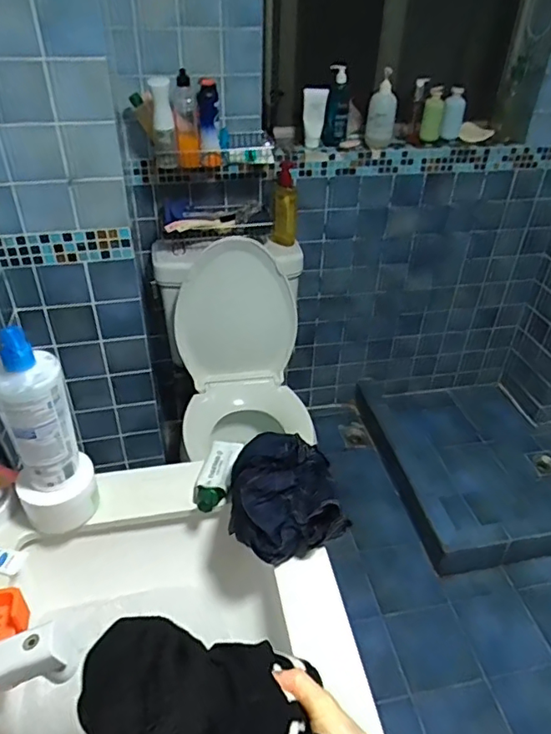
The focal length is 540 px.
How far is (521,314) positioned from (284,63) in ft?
3.970

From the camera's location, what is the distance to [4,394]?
1.776ft

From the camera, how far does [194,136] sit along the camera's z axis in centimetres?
134.0

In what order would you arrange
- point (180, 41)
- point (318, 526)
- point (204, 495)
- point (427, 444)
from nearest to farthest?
point (318, 526) → point (204, 495) → point (180, 41) → point (427, 444)

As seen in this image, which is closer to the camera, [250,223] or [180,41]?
[180,41]

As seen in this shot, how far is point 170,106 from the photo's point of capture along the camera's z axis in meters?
1.268

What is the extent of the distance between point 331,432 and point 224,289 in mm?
736

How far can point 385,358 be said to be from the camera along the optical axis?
6.653ft

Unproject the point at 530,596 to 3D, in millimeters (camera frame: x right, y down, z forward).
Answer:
(712, 642, 1512)

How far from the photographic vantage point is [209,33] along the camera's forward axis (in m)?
1.310

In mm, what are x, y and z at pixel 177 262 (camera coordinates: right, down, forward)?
(-265, -283, 1462)

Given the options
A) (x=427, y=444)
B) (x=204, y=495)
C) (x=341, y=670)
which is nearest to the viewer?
(x=341, y=670)

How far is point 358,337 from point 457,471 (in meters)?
0.577

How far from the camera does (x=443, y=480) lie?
179.3cm

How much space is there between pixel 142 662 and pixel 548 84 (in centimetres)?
175.0

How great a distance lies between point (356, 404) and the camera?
6.922 ft

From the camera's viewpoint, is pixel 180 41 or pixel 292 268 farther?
pixel 292 268

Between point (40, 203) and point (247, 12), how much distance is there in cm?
73.6

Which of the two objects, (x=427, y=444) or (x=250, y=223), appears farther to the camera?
(x=427, y=444)

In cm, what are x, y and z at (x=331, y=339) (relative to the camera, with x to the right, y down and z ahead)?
(20.0, -9.8, 194.8)

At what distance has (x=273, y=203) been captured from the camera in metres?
1.543

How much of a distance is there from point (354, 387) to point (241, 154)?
1021mm

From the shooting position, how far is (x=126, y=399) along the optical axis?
136.7cm
